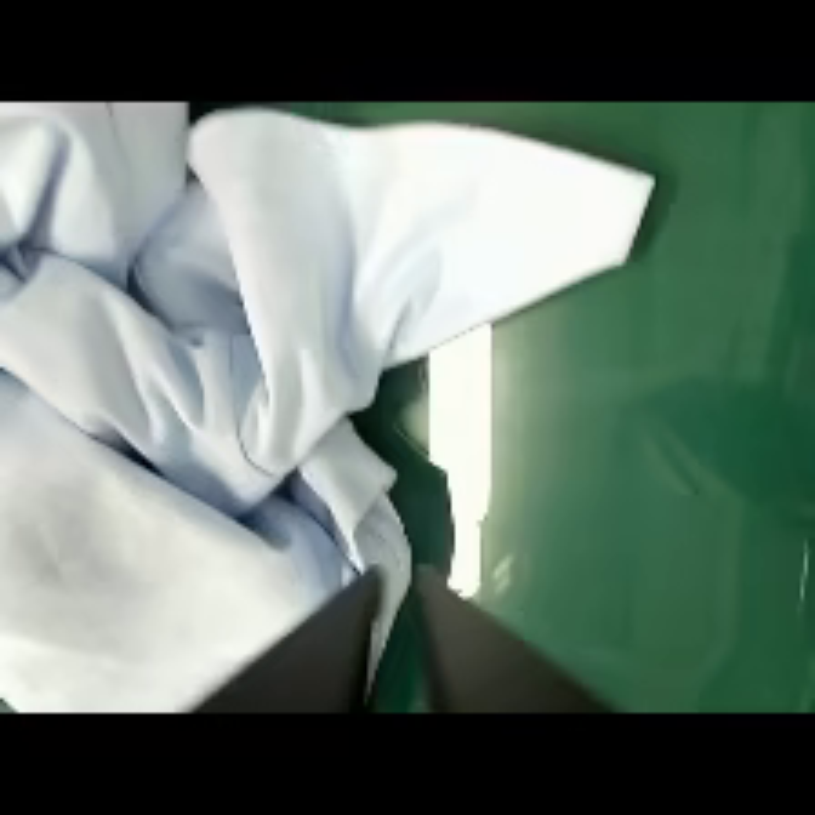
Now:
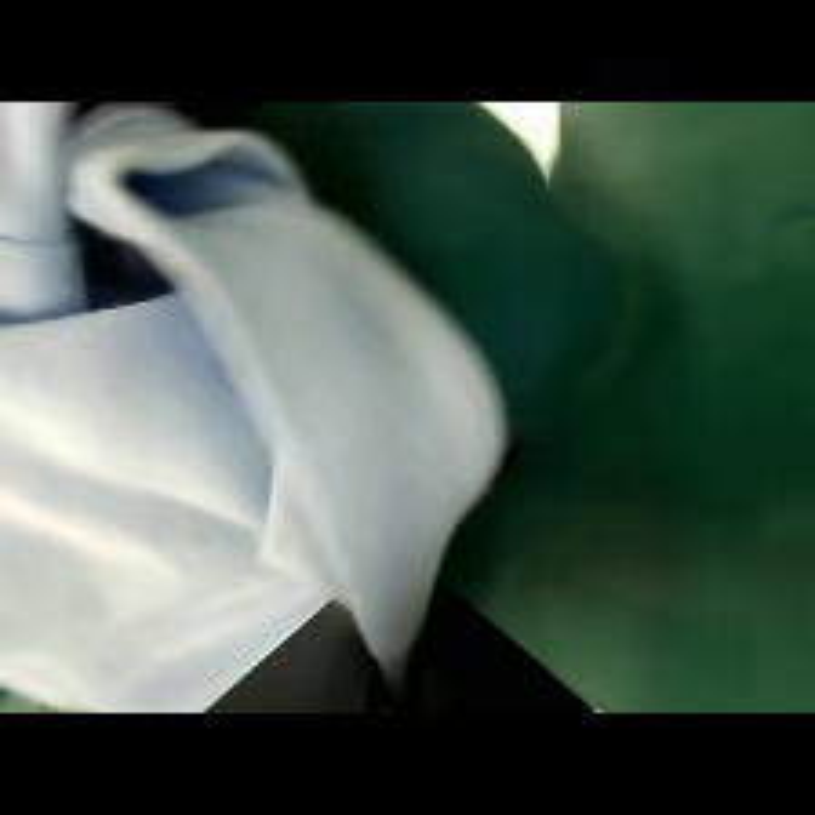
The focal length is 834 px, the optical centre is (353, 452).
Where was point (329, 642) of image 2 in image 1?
on the gripper
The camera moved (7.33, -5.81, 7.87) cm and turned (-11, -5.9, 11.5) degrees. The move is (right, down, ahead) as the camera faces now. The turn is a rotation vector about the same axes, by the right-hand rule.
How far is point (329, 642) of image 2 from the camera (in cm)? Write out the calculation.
In image 1: it moves with the camera, so can't triangulate
Estimated depth: about 15.1 cm
